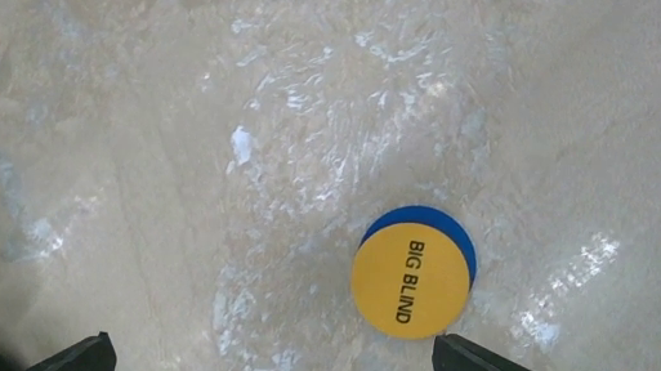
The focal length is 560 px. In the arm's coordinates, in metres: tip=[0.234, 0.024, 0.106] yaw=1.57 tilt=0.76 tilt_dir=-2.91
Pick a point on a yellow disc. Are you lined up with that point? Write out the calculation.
Yellow disc: at (410, 271)
Where the gripper would land if it went straight down: (321, 292)
Gap right in the image ~ 0.038 m
Gap up in the image ~ 0.011 m
Image right, in the arm's axes = (cos(yaw), sin(yaw)) = (cos(1.57), sin(1.57)) = (0.001, 1.000)
Image up, in the arm's axes = (-sin(yaw), cos(yaw)) = (-1.000, 0.001)
Move = gap right * image right + gap up * image up = 0.038 * (0.001, 1.000) + 0.011 * (-1.000, 0.001) = (-0.011, 0.038) m
Goal = tip + move = (0.234, 0.024) + (-0.011, 0.038) = (0.223, 0.062) m
Length of the move = sqrt((-0.011)**2 + 0.038**2) = 0.040 m
Lined up (within 0.02 m)? 0.040 >= 0.02, so no
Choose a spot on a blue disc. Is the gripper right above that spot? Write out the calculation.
Blue disc: at (421, 214)
Where the gripper would land if it went straight down: (321, 292)
Gap right in the image ~ 0.043 m
Gap up in the image ~ 0.034 m
Image right, in the arm's axes = (cos(yaw), sin(yaw)) = (cos(1.57), sin(1.57)) = (0.001, 1.000)
Image up, in the arm's axes = (-sin(yaw), cos(yaw)) = (-1.000, 0.001)
Move = gap right * image right + gap up * image up = 0.043 * (0.001, 1.000) + 0.034 * (-1.000, 0.001) = (-0.034, 0.043) m
Goal = tip + move = (0.234, 0.024) + (-0.034, 0.043) = (0.200, 0.067) m
Length of the move = sqrt((-0.034)**2 + 0.043**2) = 0.055 m
Lined up (within 0.02 m)? 0.055 >= 0.02, so no
